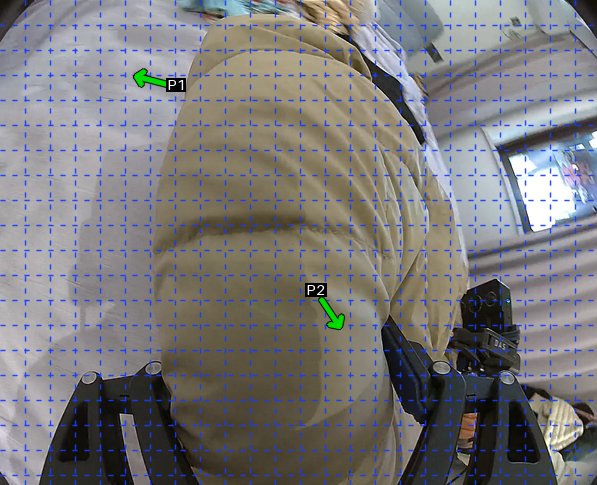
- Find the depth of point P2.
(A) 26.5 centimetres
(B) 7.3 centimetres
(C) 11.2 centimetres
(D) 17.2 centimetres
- (B)
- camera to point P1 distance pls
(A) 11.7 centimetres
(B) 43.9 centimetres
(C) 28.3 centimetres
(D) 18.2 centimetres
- (D)
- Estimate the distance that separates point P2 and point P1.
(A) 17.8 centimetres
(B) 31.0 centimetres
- (B)
